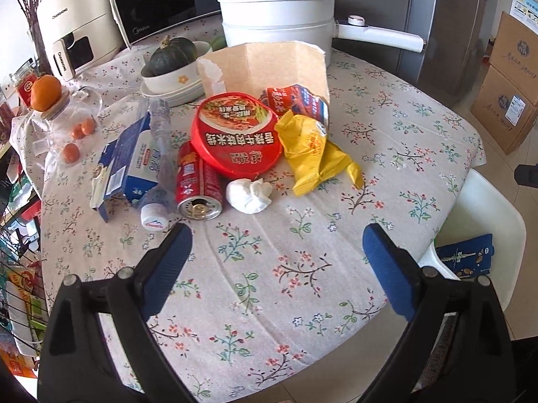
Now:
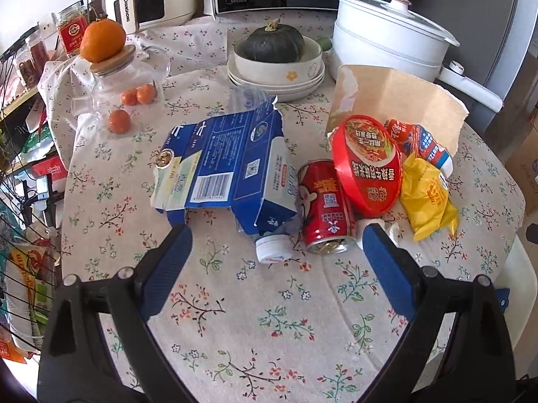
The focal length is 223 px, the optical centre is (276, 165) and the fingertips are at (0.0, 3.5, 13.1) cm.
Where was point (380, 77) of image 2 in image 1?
[239, 55]
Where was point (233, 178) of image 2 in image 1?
[125, 169]
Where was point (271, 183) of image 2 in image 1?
[135, 164]
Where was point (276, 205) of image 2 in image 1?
[138, 179]
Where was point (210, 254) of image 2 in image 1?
[126, 233]
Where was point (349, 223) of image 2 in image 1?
[203, 185]
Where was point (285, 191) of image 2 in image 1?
[146, 168]
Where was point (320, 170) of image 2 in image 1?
[185, 147]
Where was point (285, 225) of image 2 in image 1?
[150, 194]
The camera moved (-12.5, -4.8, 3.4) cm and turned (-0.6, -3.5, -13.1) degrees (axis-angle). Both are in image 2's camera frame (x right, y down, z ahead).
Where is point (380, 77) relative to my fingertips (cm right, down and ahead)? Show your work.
Match in image 1: (239, 55)
Lens distortion: too large to triangulate
Depth ≈ 23.3 cm
Right of the camera ≈ 12.5 cm
Down from the camera ≈ -10.6 cm
Offset = (right, down, depth) - fingertips = (12.5, -10.6, 23.3) - (0.0, 3.5, 13.1) = (12.5, -14.1, 10.2) cm
Between the fingers? no
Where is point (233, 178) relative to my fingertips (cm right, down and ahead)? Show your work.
Match in image 1: (125, 169)
Lens distortion: too large to triangulate
Depth ≈ 18.8 cm
Right of the camera = (x - centre x) · depth / focal length = (233 - 276) · 18.8 / 223 = -3.6 cm
Down from the camera = (y - centre y) · depth / focal length = (178 - 165) · 18.8 / 223 = 1.1 cm
Offset = (right, down, depth) - fingertips = (-3.6, 1.1, 18.8) - (0.0, 3.5, 13.1) = (-3.6, -2.4, 5.7) cm
Between the fingers? no
